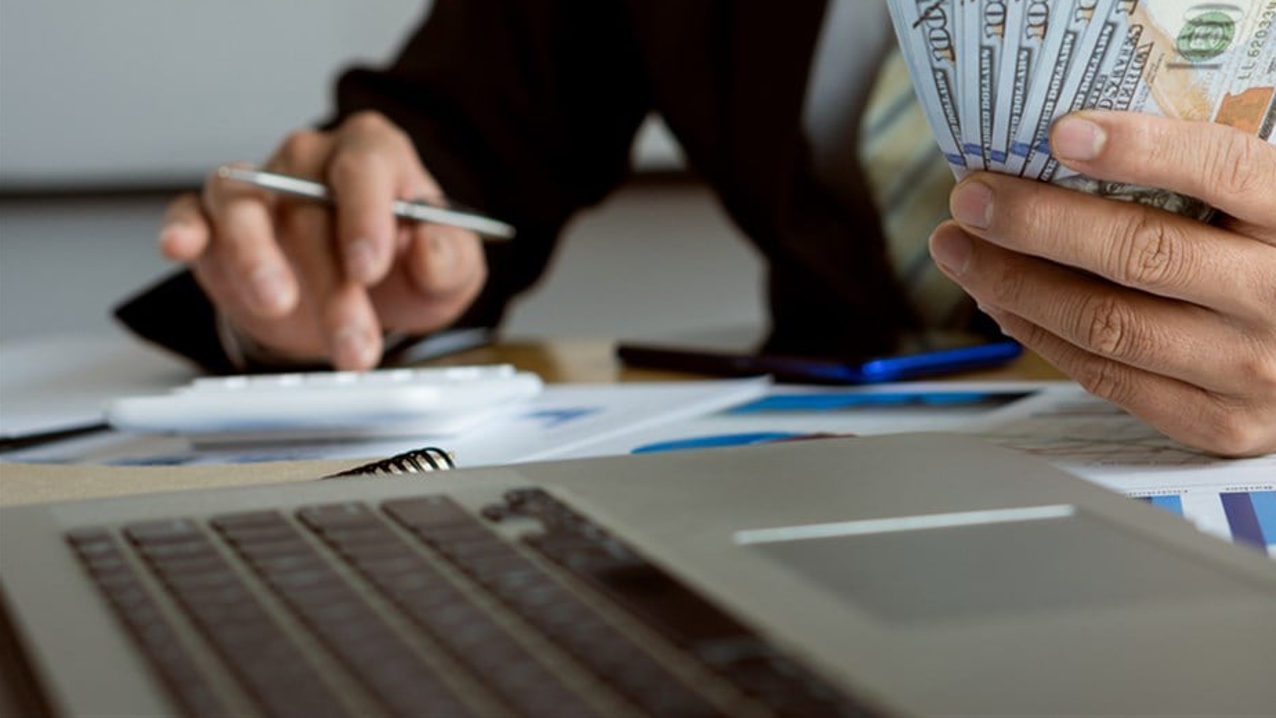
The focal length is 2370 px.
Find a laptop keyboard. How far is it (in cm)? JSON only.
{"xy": [432, 616], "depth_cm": 45.3}
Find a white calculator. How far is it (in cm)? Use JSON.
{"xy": [329, 404], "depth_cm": 74.1}
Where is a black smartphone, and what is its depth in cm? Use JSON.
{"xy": [820, 360], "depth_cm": 85.1}
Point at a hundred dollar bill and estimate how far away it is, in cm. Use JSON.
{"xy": [1218, 25], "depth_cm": 58.4}
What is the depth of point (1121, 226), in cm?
59.2
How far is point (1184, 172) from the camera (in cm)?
57.8
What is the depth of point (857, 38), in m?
1.07
